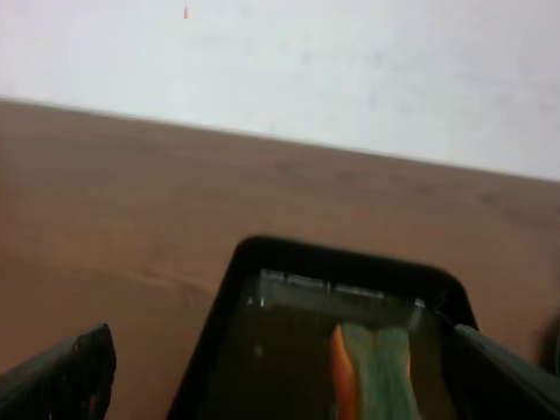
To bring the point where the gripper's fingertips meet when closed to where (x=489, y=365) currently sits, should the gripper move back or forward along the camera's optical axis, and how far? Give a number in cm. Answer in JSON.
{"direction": "back", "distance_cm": 1.9}

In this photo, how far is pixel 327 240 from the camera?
40.0 cm

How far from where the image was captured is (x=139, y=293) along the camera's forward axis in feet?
1.01

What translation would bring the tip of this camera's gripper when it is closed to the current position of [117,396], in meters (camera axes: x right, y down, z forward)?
(-0.102, 0.084, 0.142)

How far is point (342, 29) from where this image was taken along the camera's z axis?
509mm

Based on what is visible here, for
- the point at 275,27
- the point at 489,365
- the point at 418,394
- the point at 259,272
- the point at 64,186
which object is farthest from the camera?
the point at 275,27

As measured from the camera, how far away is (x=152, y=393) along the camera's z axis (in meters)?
0.24

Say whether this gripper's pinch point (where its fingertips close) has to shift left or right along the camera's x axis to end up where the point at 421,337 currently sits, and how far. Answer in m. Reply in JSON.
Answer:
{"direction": "right", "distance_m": 0.114}

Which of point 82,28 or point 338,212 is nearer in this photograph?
point 338,212

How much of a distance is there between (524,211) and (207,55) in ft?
1.61

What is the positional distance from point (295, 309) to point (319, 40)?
379 mm

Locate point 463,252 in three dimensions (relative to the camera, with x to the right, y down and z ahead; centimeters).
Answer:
(20.1, 4.6, 41.2)

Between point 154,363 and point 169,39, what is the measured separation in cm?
45.1

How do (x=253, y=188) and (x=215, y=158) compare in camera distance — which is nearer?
(x=253, y=188)

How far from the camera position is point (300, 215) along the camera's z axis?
434 millimetres

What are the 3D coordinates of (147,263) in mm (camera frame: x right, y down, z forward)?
(-119, 48, 340)

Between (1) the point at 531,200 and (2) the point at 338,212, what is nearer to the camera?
(2) the point at 338,212

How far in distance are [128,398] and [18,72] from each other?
577 mm

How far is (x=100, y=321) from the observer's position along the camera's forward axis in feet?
0.93

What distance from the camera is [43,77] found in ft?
1.92

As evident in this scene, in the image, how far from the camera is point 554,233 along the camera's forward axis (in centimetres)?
46.7

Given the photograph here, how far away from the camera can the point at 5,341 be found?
259mm

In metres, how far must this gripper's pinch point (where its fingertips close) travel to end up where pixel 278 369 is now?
0.19

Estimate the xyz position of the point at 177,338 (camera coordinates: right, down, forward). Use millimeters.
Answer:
(-75, 95, 278)

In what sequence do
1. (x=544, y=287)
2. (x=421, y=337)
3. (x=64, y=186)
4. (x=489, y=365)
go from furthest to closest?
(x=64, y=186) > (x=544, y=287) > (x=421, y=337) > (x=489, y=365)

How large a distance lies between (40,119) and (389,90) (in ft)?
1.70
